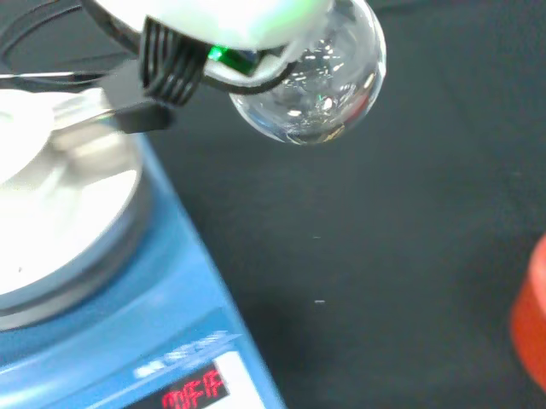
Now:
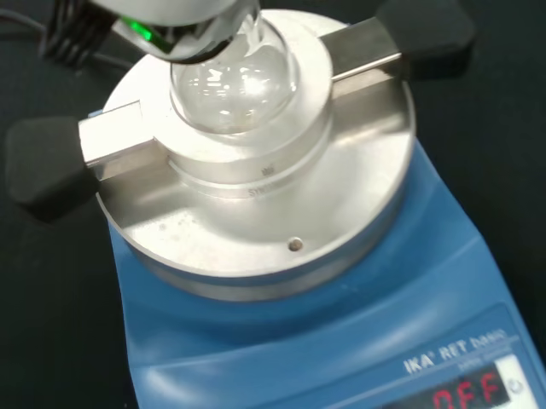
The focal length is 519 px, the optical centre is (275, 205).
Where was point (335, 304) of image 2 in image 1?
[78, 329]
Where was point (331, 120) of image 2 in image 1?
[63, 167]
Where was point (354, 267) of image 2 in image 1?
[100, 296]
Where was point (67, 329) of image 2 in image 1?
out of view
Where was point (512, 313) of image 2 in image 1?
[231, 315]
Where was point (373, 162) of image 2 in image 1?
[102, 199]
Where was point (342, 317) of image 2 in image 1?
[82, 339]
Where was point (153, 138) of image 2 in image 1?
out of view
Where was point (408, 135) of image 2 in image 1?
[134, 175]
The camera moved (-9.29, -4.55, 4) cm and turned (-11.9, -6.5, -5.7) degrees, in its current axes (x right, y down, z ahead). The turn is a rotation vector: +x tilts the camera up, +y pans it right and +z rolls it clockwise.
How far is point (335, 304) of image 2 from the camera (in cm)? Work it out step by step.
Match in image 1: (78, 329)
Lens distortion: small
Without the rotation = (78, 329) rotated by (11.9, 6.5, 5.7) degrees = (141, 201)
Parallax in x = 141 - 335 = -194 px
Pixels from centre = 141 - 275 = -134 px
Depth = (focal length · move right - pixels from centre · move ahead) / parallax = (519 · (-9.29) - (-134) · 4) / (-194) = (-4821.51 - (-536)) / (-194) = -4285.51 / (-194) = 22.1 cm
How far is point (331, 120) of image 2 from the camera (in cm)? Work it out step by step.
Match in image 1: (63, 167)
Lens distortion: small
Without the rotation = (63, 167) rotated by (11.9, 6.5, 5.7) degrees = (132, 41)
Parallax in x = 132 - 331 = -199 px
Pixels from centre = 132 - 275 = -143 px
Depth = (focal length · move right - pixels from centre · move ahead) / parallax = (519 · (-9.29) - (-143) · 4) / (-199) = (-4821.51 - (-572)) / (-199) = -4249.51 / (-199) = 21.4 cm
